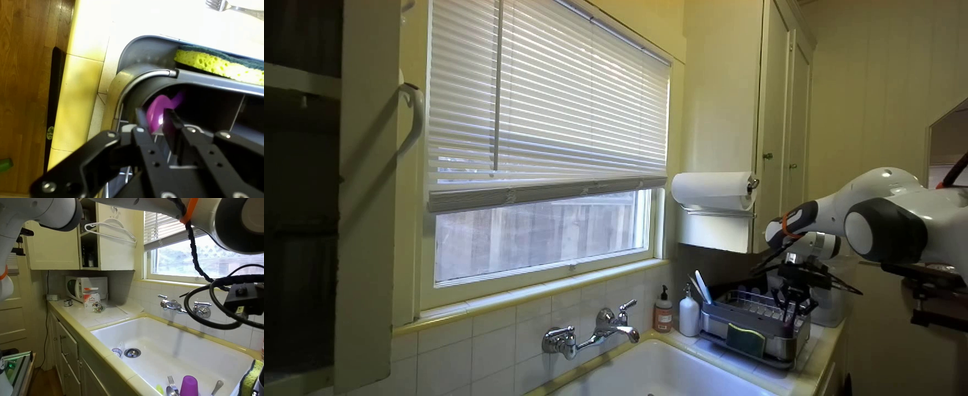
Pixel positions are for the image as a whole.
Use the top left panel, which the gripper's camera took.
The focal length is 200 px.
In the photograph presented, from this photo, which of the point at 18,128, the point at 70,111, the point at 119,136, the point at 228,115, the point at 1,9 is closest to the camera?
the point at 119,136

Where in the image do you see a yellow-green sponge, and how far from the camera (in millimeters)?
[231,67], 219 millimeters

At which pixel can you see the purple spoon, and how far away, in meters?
(158, 111), 0.188 meters

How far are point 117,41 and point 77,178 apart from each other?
242 millimetres

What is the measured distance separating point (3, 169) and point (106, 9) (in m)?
1.284

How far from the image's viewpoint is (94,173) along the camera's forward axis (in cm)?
9.9

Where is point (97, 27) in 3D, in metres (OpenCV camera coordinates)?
(-0.048, -0.101, 0.281)

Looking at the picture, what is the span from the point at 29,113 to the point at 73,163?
47.70 inches

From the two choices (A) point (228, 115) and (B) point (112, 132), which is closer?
(B) point (112, 132)

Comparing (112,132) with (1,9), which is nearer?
(112,132)

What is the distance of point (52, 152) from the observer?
1.044ft

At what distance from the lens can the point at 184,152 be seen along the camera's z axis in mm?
126

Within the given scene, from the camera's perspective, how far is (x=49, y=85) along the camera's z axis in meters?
1.137

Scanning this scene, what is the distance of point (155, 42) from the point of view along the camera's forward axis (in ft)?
0.878

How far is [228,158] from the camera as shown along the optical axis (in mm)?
121

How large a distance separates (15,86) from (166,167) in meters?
1.212

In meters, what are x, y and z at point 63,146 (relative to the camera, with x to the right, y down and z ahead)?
(-0.112, 0.077, 0.318)

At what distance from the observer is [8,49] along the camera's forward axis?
1029 millimetres

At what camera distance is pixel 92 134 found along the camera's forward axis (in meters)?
0.327
